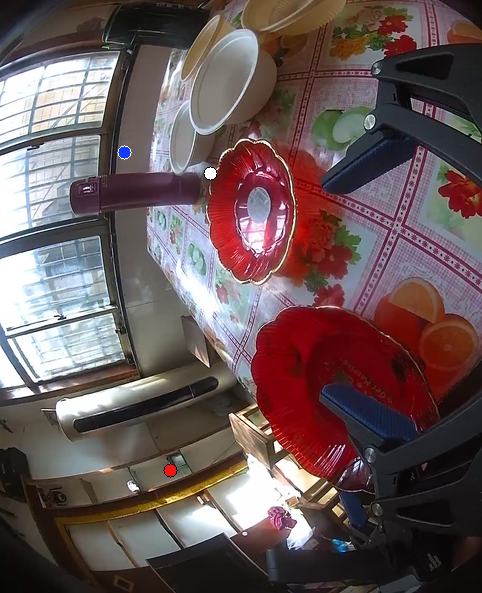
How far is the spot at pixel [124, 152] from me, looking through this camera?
~35.5 inches.
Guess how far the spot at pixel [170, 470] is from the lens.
~52.1 inches.
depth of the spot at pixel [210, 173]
~12.4 inches.
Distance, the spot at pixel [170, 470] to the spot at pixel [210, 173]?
~79.4 inches.
